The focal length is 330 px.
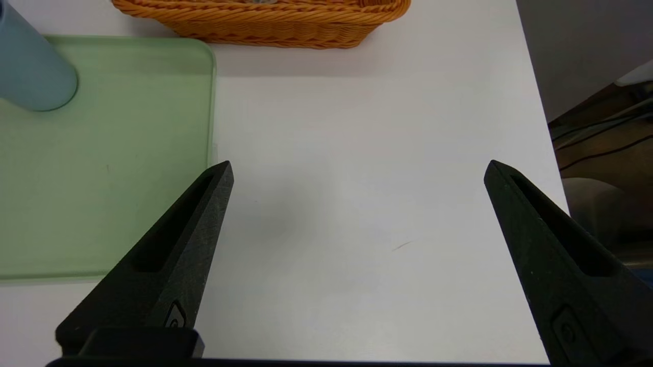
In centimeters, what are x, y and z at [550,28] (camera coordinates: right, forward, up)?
(49.0, 72.7, 34.8)

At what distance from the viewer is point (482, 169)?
38.1cm

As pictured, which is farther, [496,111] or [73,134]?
[496,111]

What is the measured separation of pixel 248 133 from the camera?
1.215 ft

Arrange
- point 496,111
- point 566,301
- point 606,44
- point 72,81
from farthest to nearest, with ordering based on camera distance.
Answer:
point 606,44 → point 496,111 → point 72,81 → point 566,301

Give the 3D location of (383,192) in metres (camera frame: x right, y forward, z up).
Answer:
(0.059, 0.363, -0.007)

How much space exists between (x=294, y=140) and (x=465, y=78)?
233 millimetres

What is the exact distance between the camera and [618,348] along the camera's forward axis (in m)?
0.061

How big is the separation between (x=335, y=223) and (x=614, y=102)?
1590 millimetres

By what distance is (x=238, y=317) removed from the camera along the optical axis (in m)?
0.313

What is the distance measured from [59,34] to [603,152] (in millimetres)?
928

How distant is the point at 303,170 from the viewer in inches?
14.29

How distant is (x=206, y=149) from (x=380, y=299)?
0.241 meters

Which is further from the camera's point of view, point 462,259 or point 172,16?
point 462,259

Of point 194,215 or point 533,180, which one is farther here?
point 533,180

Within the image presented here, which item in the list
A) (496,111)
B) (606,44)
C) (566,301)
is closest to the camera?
(566,301)

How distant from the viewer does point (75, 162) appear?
1.120 feet

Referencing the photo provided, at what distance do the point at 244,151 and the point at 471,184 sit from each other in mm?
257

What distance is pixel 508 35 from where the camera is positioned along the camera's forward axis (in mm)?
445

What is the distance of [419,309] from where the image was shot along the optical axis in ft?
1.080

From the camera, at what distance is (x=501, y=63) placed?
429 mm

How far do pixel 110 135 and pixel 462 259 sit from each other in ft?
1.308

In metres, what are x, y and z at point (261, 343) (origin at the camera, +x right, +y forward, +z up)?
(-0.063, 0.308, -0.148)
